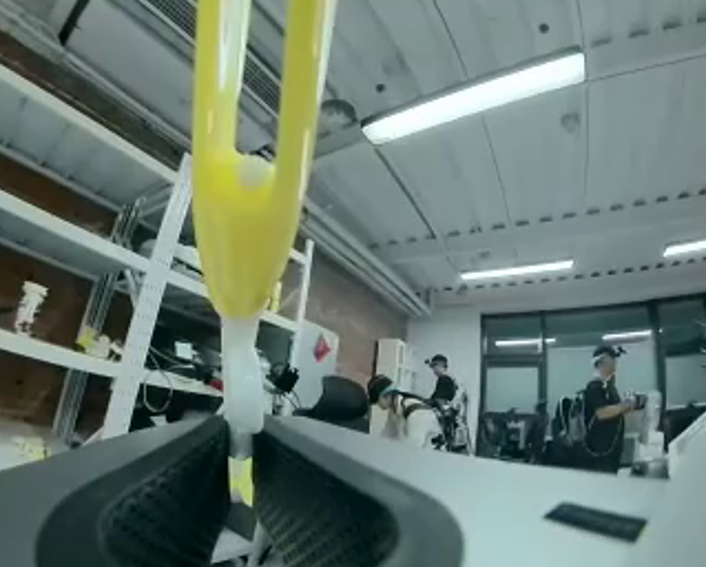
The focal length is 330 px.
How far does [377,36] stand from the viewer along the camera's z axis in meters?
1.69

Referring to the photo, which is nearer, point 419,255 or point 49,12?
point 49,12

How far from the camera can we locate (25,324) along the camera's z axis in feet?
2.51

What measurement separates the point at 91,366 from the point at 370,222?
3.16 m

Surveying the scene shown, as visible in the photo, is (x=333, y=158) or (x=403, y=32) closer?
(x=403, y=32)

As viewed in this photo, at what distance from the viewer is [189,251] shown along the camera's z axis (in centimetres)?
140.3

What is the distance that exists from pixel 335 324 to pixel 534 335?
3.23 meters

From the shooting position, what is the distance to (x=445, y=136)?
8.040 feet

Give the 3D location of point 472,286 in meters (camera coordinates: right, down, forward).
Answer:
(1.866, 0.064, 5.443)

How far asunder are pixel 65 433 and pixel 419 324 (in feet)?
16.89

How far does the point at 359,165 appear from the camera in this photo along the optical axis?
2779 millimetres

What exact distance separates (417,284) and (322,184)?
2766mm

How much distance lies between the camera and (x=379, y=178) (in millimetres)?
2962

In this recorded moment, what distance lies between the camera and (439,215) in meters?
3.52

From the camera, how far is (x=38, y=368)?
1138 millimetres

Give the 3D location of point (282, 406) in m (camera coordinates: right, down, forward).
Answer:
(-0.358, 0.682, 1.780)

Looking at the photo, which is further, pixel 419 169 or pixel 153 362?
pixel 419 169
